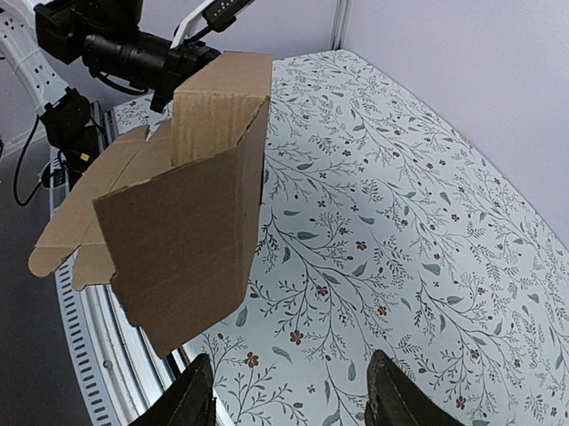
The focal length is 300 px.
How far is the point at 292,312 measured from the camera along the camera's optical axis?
37.7cm

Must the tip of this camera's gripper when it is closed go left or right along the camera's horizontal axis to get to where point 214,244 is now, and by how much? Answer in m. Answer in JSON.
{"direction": "left", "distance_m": 0.027}

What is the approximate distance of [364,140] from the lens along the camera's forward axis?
0.586 meters

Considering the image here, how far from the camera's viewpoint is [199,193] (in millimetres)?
94

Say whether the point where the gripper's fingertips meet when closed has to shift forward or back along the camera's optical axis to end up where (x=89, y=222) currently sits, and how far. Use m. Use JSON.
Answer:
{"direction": "forward", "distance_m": 0.117}

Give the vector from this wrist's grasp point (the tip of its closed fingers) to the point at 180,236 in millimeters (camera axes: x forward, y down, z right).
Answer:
(2, -44, -36)

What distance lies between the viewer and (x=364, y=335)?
0.364 metres

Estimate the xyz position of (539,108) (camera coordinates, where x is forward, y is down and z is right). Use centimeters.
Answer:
(43.8, -20.7, 51.2)

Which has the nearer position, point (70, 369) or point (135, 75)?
point (135, 75)

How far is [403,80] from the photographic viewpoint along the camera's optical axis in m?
0.739

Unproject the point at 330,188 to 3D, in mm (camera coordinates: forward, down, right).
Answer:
(505, -38, 75)

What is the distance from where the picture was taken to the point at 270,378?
32.6 cm

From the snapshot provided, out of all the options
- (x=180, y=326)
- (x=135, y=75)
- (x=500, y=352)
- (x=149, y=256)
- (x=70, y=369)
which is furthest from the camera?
(x=500, y=352)

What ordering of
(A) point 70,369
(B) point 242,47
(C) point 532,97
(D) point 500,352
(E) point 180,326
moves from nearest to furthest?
1. (E) point 180,326
2. (A) point 70,369
3. (D) point 500,352
4. (C) point 532,97
5. (B) point 242,47

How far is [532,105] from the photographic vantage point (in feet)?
1.473

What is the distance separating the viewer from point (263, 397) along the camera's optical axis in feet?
1.021

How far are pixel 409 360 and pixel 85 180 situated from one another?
0.435 metres

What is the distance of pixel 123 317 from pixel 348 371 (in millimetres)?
301

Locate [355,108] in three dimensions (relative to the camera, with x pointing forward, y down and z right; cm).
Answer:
(65.0, -23.2, 15.8)

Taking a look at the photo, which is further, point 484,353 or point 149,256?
point 484,353

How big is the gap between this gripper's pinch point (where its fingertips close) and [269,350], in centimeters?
28.1

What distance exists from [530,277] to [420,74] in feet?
1.812

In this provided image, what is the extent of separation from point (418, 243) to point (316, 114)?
1.135 feet

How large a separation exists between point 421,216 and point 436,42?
0.447 meters

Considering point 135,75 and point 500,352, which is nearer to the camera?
point 135,75

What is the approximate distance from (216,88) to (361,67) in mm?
768

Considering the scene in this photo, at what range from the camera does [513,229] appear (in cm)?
48.4
